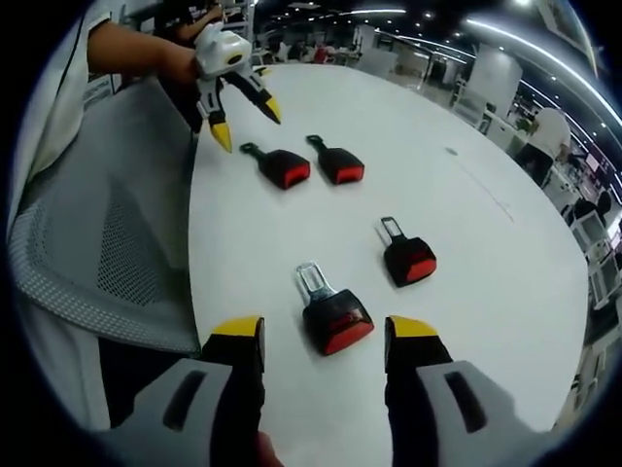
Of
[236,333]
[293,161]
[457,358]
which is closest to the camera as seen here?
[236,333]

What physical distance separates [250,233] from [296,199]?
85 millimetres

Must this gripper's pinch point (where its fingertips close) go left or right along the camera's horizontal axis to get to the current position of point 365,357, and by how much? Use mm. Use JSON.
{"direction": "right", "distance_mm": 43}

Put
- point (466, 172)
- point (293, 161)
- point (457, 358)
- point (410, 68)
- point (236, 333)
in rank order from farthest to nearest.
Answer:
point (410, 68) > point (466, 172) > point (293, 161) > point (457, 358) > point (236, 333)

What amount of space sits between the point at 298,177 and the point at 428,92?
190.22 inches

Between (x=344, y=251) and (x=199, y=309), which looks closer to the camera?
(x=199, y=309)

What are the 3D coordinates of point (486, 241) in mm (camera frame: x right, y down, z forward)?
(316, 18, 287)

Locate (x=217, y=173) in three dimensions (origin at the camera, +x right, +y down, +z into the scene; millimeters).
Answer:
(-168, -99, 310)

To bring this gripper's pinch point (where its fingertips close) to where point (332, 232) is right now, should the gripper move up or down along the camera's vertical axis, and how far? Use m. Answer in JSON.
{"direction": "up", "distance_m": 0.062}

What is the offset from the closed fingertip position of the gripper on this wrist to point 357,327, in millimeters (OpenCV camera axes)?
(30, 17, 30)

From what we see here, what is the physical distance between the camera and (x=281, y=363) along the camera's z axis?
6.12 inches

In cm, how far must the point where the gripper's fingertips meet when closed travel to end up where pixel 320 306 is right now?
4.1

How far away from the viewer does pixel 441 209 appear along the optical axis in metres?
0.32

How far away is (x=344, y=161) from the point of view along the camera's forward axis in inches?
11.91

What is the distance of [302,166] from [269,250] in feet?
0.44

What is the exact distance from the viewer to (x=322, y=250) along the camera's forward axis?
238 millimetres

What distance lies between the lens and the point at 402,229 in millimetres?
276

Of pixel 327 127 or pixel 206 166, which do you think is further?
pixel 327 127

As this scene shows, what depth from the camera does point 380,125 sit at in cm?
49.6

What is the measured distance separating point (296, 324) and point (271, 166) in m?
0.22

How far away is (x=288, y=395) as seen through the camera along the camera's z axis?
0.14m

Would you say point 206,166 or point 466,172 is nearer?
point 206,166

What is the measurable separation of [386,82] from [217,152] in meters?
1.23

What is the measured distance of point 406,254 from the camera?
0.21 meters

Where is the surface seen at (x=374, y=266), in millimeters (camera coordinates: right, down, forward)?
(68, 40, 232)

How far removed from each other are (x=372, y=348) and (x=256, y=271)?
5.67 inches

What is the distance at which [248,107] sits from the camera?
20.76 inches
